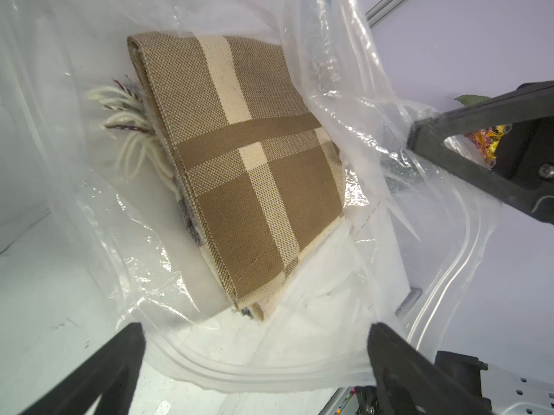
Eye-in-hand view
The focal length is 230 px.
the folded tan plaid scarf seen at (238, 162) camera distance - 212 millimeters
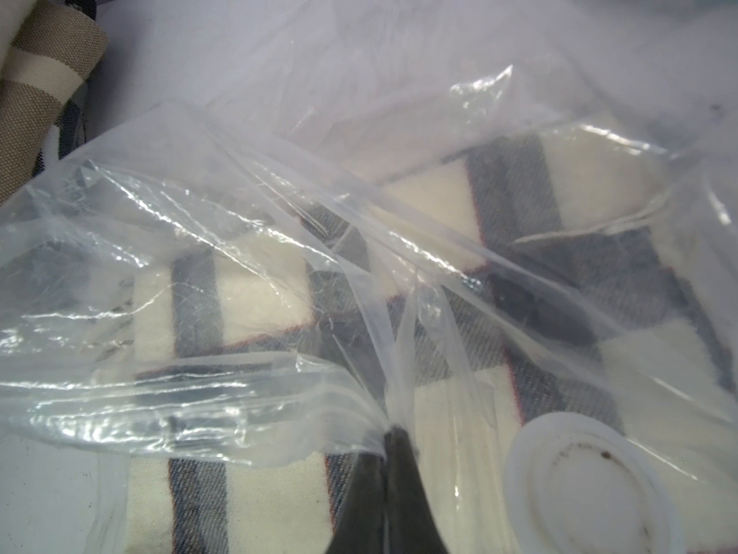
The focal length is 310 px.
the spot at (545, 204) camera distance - 194 millimeters
